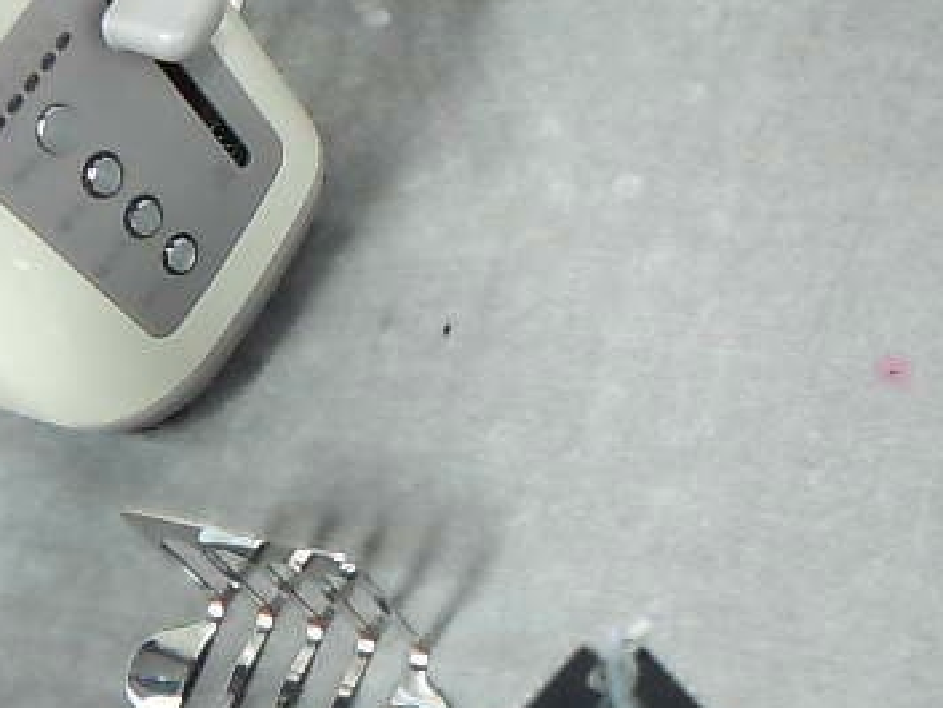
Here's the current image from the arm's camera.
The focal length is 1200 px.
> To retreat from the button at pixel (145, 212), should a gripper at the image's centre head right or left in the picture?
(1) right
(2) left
1
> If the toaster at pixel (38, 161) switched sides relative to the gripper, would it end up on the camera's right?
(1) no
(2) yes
2
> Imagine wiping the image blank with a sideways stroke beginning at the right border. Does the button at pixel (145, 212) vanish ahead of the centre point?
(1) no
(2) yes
1
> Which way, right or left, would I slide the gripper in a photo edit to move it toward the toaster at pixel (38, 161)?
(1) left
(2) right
1
